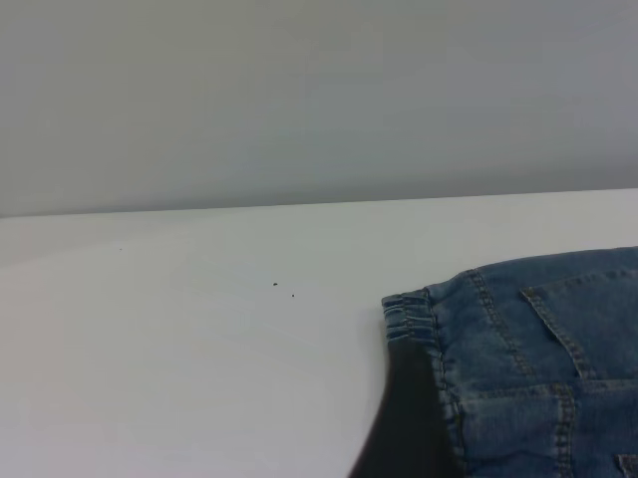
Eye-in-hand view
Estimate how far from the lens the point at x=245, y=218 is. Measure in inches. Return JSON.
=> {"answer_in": 24.3}
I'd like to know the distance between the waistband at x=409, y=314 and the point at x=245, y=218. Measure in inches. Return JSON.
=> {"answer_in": 9.2}
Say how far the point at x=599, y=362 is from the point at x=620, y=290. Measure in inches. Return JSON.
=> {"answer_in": 3.2}
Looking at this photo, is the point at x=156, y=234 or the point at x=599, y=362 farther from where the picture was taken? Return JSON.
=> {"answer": "point at x=156, y=234"}
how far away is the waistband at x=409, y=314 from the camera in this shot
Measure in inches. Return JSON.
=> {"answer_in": 17.7}
